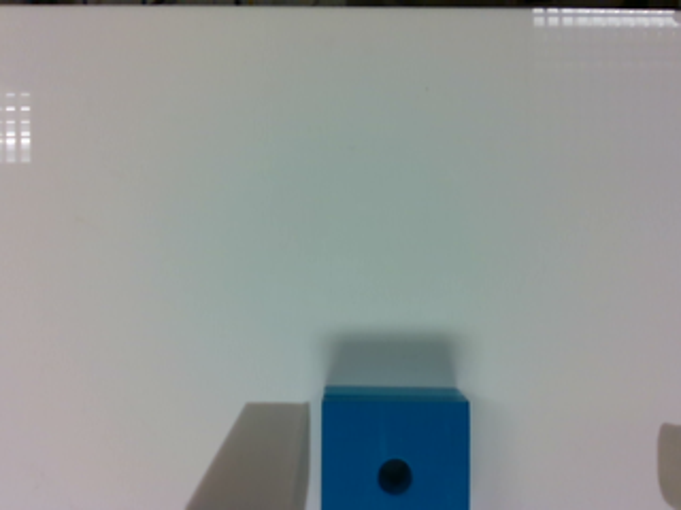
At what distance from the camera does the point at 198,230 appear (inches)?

12.9

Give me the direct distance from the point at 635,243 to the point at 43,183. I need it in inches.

11.7

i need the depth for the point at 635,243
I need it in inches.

12.9

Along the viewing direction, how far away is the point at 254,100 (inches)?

12.8

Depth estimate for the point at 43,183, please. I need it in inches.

12.9

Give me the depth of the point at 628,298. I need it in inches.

13.0

